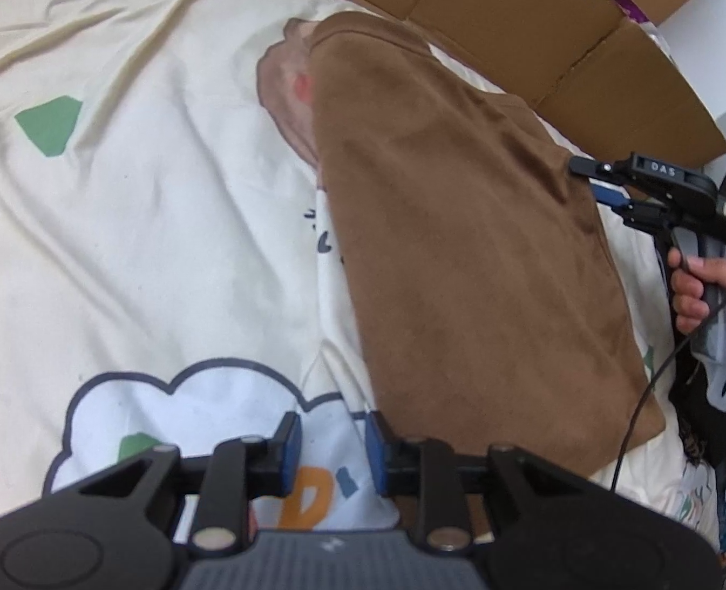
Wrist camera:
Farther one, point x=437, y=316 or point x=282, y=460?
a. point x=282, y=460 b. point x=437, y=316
b
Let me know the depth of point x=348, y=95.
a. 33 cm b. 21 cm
b
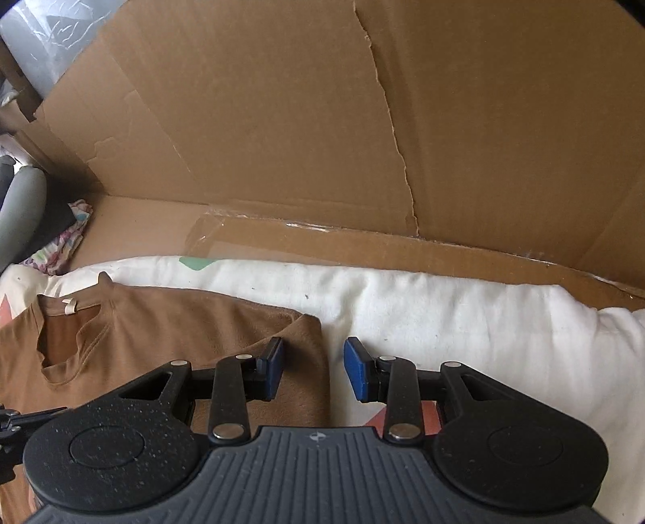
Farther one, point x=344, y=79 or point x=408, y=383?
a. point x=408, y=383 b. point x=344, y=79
b
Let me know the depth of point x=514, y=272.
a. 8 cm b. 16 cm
b
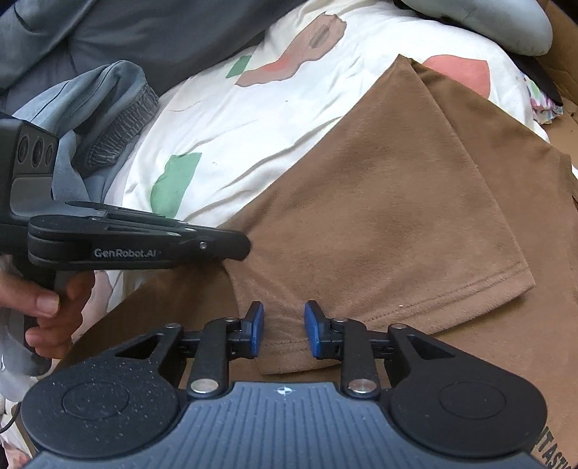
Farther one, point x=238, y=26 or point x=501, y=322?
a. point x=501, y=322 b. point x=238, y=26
b
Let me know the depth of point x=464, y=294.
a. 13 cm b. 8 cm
a
